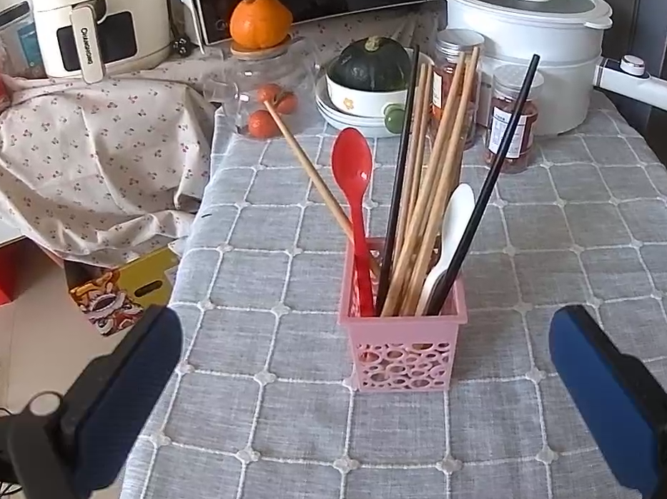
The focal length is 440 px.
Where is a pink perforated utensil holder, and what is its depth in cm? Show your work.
Location: (405, 344)
Endpoints: (344, 331), (458, 338)
Apparent span = √((458 − 344)² + (338 − 331)²) = 114 px
Real span ≈ 7.1 cm
Distance from the camera = focal length × real span / apparent span = 440 × 7.1 / 114 = 27.4 cm
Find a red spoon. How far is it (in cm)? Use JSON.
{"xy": [357, 194], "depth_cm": 29.0}
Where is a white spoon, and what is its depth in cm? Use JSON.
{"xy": [452, 230], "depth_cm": 27.0}
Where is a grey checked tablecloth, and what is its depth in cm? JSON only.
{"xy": [384, 487], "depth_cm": 24.6}
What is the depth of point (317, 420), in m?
0.290
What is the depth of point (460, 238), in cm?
26.6
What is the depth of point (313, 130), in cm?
60.2
